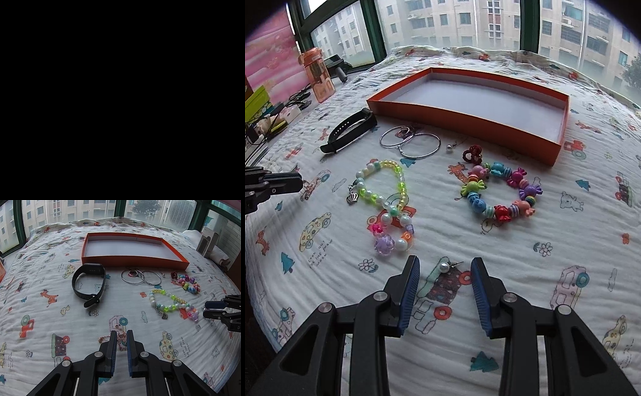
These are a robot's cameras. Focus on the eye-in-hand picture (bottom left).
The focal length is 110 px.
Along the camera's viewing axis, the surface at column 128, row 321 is 15.9 cm out.
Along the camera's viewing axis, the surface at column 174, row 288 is 22.2 cm out.
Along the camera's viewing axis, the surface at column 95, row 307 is 16.8 cm out.
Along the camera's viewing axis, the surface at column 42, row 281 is 19.7 cm out.
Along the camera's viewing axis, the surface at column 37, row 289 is 17.9 cm out.
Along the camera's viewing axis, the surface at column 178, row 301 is 19.6 cm out.
